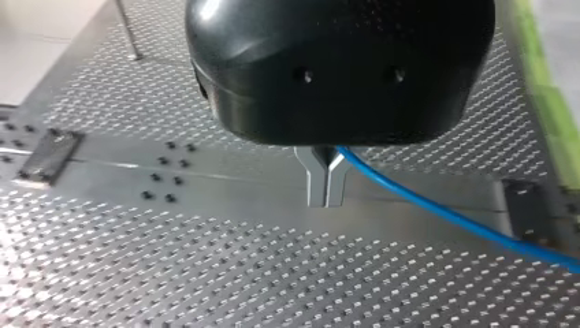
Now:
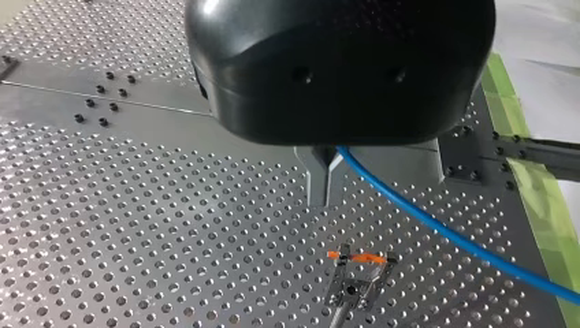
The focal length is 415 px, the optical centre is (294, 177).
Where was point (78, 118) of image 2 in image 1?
[147, 195]
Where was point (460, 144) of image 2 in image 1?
[527, 201]
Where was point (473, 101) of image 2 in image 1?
[534, 148]
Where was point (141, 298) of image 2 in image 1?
out of view
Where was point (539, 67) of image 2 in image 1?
out of view
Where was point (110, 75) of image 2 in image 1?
[170, 145]
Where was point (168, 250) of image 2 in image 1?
out of view
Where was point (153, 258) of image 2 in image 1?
out of view
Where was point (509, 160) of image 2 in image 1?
out of view
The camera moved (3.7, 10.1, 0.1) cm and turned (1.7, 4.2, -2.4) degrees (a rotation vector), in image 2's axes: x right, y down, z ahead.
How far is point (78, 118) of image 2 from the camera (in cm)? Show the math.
Same point in image 1: (147, 195)
Lens distortion: small
Corrected for the turn = (147, 195) rotated by (-1.7, -4.2, 2.4) degrees = (111, 201)
Disparity in y = 201 - 118 = 83 px
Pixels from centre = 201 - 177 = 24 px
Depth = (focal length · move down - pixels from centre · move ahead) / disparity = (415 · 10.1 - 24 · 0.1) / 83 = (4191.5 - 2.4) / 83 = 4189.1 / 83 = 50.5 cm
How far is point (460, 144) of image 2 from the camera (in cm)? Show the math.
Same point in image 1: (527, 201)
Lens distortion: small
Corrected for the turn = (527, 201) rotated by (-1.7, -4.2, 2.4) degrees = (488, 221)
Disparity in y = 221 - 144 = 77 px
Pixels from centre = 221 - 177 = 44 px
Depth = (focal length · move down - pixels from centre · move ahead) / disparity = (415 · 10.1 - 44 · 0.1) / 77 = (4191.5 - 4.4) / 77 = 4187.1 / 77 = 54.4 cm
